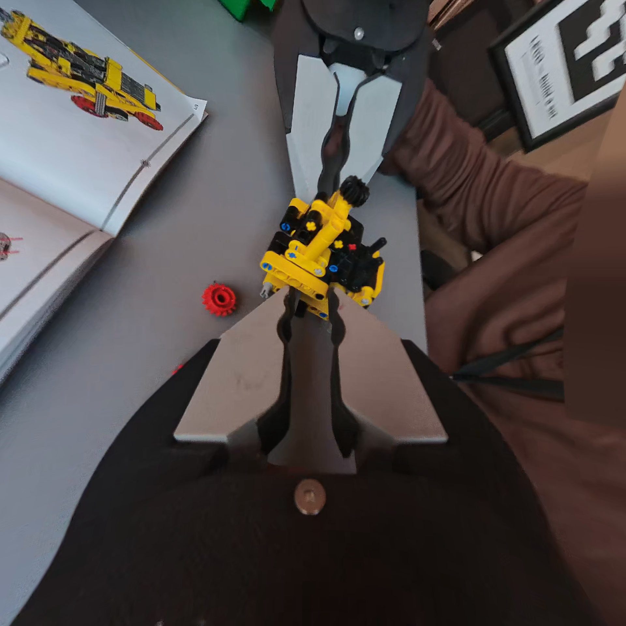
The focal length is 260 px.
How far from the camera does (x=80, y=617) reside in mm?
37

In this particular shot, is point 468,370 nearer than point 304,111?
No

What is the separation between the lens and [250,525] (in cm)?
4.6

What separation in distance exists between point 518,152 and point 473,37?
3264mm

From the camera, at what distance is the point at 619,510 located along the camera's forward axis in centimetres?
18.9

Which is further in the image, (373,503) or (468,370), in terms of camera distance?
(468,370)

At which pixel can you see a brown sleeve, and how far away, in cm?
[474, 189], 37.8 cm

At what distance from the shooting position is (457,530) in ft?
0.149

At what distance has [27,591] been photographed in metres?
0.077

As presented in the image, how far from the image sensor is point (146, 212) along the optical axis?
0.133m

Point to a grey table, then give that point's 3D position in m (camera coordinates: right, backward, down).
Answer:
[101, 423], at (-0.079, -0.099, 0.042)

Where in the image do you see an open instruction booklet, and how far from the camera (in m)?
(67, 152), 0.108 m

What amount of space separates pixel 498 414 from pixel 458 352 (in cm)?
8.4

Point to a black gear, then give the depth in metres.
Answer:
[354,196], 0.125 metres

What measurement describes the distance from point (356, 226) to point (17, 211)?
5.63 inches

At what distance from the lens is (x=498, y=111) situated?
0.595 m

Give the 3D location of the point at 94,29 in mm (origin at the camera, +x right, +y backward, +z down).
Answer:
(-118, -141, -153)

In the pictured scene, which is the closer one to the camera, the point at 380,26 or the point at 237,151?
the point at 380,26

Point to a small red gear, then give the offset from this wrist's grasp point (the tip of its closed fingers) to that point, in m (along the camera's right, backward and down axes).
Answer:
(219,299), offset (-0.051, 0.010, 0.007)

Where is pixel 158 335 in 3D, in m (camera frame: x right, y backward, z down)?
(-0.071, -0.120, 0.010)

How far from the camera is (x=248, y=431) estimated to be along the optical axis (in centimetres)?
6.6
